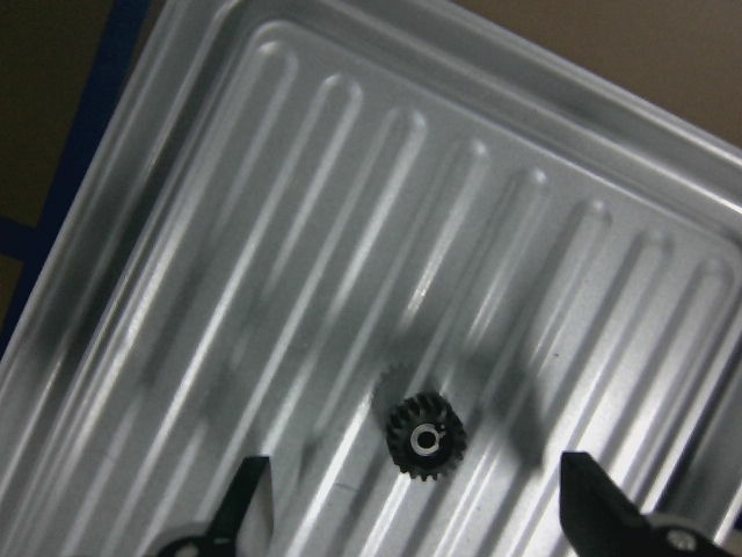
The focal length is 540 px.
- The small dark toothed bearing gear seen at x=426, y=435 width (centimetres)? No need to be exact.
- about 2 cm
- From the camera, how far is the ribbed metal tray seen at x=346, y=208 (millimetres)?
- about 154 mm
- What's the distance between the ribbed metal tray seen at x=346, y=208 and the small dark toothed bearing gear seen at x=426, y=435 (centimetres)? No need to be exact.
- about 7 cm
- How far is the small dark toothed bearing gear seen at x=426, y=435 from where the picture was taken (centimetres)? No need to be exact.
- about 15 cm
